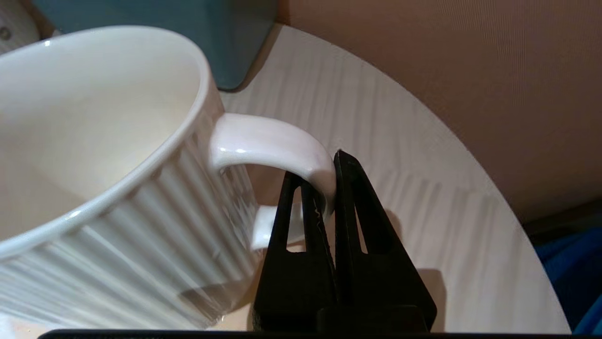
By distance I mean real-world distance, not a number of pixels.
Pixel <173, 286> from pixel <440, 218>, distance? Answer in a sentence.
In the real scene, pixel <173, 286> and pixel <440, 218> are separated by 177 millimeters, point to point.
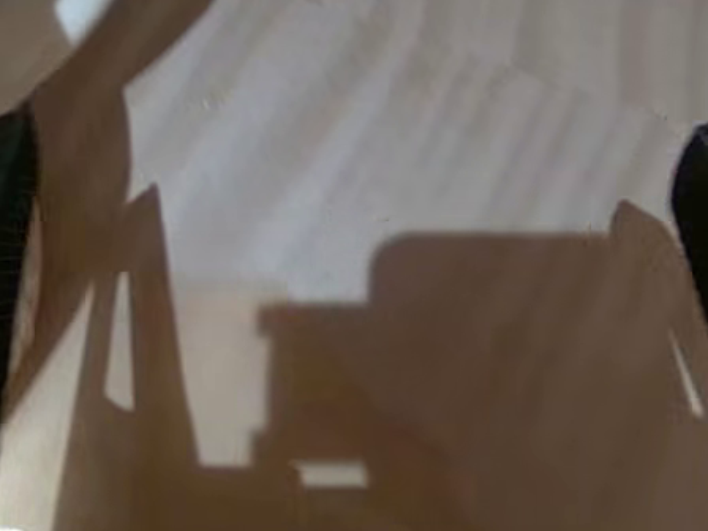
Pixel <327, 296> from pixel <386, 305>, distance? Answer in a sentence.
In the real scene, pixel <327, 296> and pixel <386, 305> are separated by 10 millimeters, point to point.
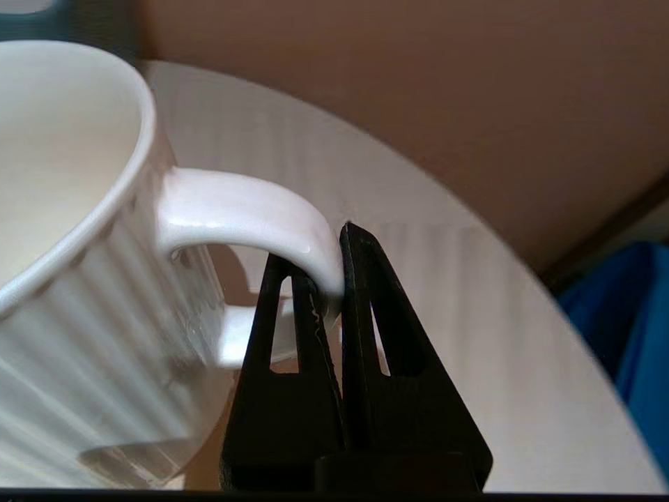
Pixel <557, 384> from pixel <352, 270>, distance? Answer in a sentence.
In the real scene, pixel <557, 384> and pixel <352, 270> are separated by 161 millimeters, point to point.
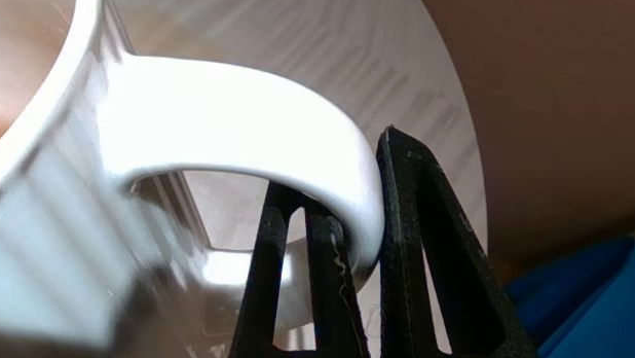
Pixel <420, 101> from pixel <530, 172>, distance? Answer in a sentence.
In the real scene, pixel <420, 101> and pixel <530, 172> are separated by 314 millimeters, point to point.
